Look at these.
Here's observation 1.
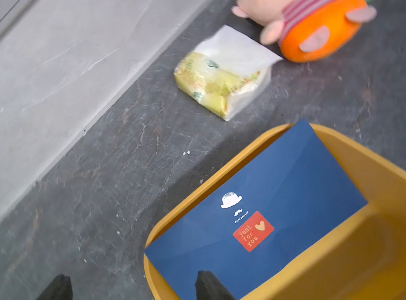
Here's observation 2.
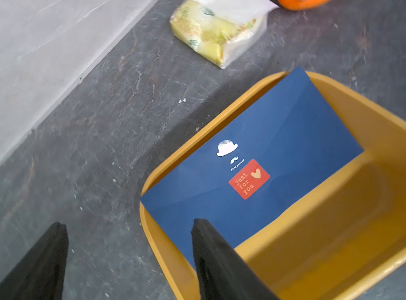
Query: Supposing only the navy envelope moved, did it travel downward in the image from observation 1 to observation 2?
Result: no
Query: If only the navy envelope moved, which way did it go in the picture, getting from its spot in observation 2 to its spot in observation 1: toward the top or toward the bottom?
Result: toward the bottom
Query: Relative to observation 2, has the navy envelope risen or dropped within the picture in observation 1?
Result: dropped
